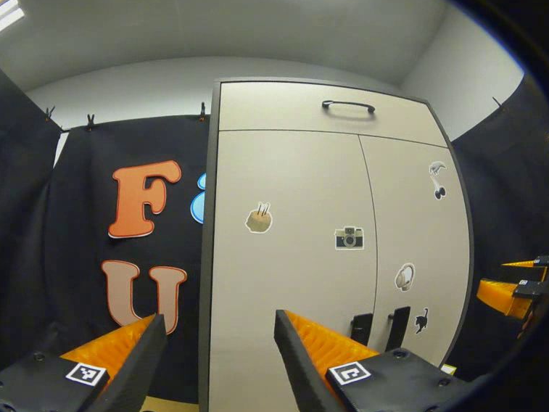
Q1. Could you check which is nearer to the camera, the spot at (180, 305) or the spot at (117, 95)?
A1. spot at (180, 305)

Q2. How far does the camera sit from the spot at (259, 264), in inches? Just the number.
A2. 12.6

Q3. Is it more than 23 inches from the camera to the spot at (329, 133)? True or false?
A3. False.

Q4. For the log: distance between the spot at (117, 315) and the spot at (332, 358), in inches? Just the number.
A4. 32.1

